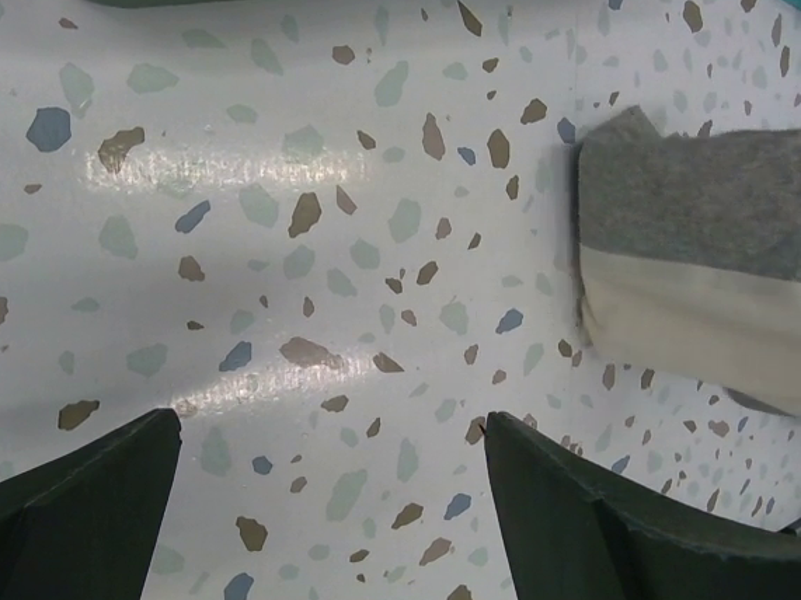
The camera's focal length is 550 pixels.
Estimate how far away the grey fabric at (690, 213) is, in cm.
24.8
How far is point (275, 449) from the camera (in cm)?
23.7
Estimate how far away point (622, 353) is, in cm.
31.3
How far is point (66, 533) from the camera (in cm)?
8.9
